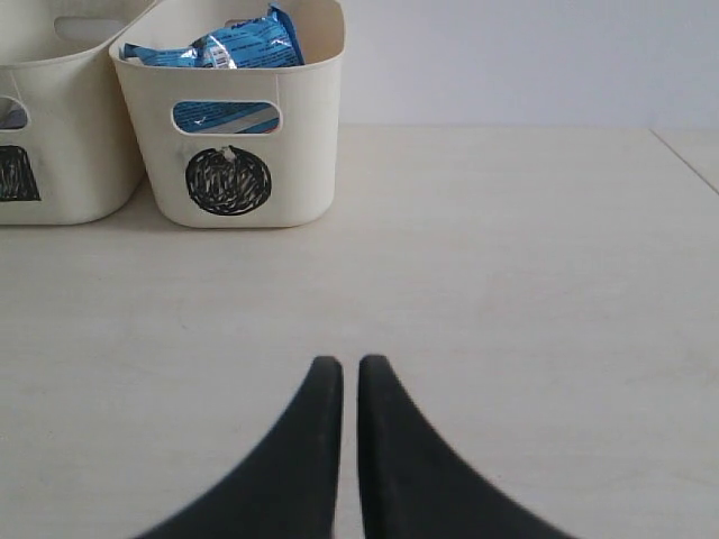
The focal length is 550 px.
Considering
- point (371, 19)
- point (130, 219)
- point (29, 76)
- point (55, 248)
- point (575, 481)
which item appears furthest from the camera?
point (371, 19)

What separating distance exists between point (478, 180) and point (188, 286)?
0.981 feet

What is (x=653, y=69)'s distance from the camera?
2.027 feet

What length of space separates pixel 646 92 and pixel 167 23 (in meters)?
0.522

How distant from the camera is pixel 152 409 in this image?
322 mm

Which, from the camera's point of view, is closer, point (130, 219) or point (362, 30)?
point (130, 219)

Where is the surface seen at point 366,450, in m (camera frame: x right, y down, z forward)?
(0.001, 0.034, 0.091)

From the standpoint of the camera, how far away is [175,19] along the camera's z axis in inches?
22.05

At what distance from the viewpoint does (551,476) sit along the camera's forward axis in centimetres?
29.0

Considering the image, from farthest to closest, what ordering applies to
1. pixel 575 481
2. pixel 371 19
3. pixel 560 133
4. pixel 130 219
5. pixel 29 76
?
1. pixel 560 133
2. pixel 371 19
3. pixel 130 219
4. pixel 29 76
5. pixel 575 481

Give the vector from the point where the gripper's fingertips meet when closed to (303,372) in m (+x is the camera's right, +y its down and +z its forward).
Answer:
(-0.033, 0.047, 0.225)

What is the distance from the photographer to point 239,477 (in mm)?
73

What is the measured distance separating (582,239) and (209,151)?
12.30 inches

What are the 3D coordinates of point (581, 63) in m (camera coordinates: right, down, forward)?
(0.247, -0.202, 0.616)

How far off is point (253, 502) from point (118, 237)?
0.442 meters

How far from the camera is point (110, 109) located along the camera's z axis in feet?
1.465

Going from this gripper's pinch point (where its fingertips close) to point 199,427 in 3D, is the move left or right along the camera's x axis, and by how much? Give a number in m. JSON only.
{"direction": "left", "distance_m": 0.088}

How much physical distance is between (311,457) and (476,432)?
0.836 feet

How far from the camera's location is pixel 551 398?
1.088ft

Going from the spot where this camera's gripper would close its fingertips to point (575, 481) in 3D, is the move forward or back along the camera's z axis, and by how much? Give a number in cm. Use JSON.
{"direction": "forward", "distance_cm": 16.8}

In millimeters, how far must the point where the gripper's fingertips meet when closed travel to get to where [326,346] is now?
246

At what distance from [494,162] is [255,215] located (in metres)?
0.268

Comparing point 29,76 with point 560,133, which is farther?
point 560,133

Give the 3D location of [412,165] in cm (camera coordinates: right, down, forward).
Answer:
(5.8, -8.4, 57.9)

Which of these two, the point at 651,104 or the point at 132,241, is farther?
the point at 651,104

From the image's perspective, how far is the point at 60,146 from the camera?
43.1 cm

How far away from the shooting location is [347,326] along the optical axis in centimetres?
37.9
